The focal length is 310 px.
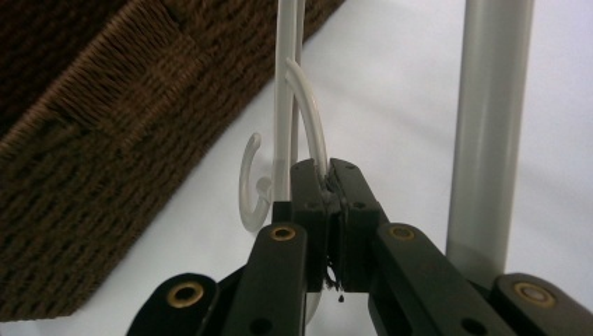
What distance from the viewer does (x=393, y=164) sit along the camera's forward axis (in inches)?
7.89

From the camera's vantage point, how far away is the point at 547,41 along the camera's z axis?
19.3cm

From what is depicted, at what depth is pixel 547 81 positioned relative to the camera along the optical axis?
18.4 centimetres

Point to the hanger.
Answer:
[308, 111]

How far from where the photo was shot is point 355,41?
0.245 m

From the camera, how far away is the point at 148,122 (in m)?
0.199

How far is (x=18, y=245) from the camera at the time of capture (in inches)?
7.22

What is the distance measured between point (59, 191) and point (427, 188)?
8.84 inches

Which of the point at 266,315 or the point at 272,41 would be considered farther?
the point at 272,41

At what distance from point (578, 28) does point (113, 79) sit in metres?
0.280

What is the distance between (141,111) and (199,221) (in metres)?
0.094

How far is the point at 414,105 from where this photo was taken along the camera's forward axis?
209mm

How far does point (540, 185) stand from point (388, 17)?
163 millimetres

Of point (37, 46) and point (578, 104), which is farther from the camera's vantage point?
point (37, 46)

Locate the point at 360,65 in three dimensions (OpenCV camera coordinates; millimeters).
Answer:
(50, -80, 236)

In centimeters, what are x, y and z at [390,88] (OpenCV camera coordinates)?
(6.9, -5.7, 22.0)

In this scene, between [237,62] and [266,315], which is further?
[237,62]

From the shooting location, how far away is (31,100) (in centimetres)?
35.7
